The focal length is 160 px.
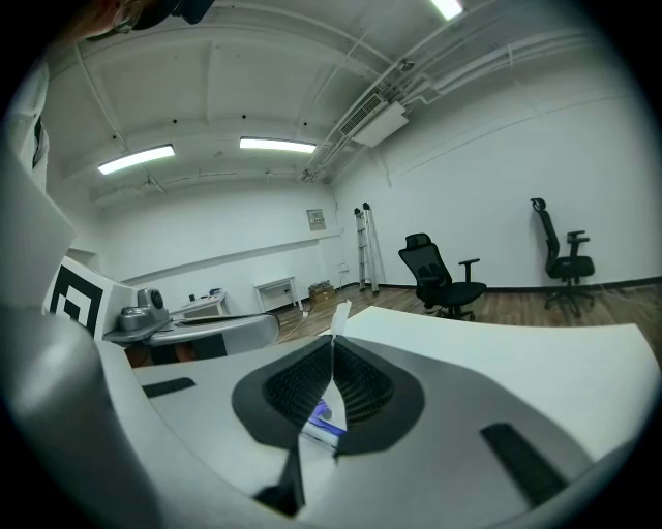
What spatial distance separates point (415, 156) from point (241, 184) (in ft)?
11.23

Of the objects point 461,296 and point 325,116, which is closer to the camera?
point 461,296

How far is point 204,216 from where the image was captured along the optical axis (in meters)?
2.56

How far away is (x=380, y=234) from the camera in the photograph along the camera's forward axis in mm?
3053

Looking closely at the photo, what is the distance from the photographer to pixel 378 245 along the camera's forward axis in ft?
10.37

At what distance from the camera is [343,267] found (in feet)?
13.33

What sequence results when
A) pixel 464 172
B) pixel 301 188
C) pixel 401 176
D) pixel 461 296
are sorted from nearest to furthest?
pixel 461 296, pixel 464 172, pixel 401 176, pixel 301 188

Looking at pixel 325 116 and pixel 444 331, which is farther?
pixel 325 116

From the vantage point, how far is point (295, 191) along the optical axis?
11.609ft

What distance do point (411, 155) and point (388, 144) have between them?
0.56m

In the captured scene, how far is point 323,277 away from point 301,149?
2.76 m

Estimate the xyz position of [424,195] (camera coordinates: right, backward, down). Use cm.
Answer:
(143.2, -213.6, -103.0)

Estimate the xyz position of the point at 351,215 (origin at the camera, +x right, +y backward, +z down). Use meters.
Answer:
(0.436, -3.623, -1.101)

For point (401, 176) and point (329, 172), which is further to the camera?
point (329, 172)

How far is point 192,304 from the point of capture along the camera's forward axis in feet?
6.53

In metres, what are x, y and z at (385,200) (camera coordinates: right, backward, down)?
(0.992, -2.771, -1.150)

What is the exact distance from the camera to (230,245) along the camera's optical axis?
9.220 ft

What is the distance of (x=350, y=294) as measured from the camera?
332.7cm

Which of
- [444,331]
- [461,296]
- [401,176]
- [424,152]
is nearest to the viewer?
[444,331]

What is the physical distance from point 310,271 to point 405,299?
219.1cm

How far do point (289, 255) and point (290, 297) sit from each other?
3.063 feet

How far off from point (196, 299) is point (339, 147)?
4.10 m

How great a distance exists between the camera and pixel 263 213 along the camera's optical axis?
124.46 inches
